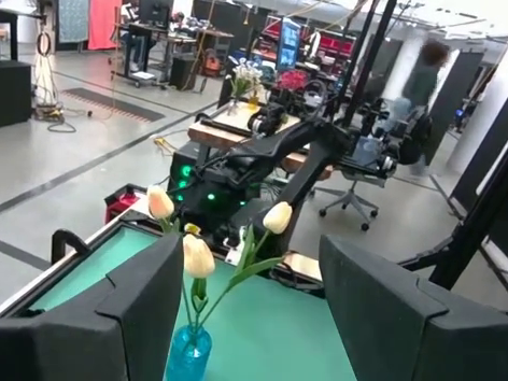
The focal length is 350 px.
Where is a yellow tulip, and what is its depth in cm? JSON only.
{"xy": [198, 258], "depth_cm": 37.7}
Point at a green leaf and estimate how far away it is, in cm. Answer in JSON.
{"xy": [266, 264], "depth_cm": 51.6}
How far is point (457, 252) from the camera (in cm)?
67.6
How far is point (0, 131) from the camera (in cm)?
321.5
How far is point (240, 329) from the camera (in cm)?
69.3
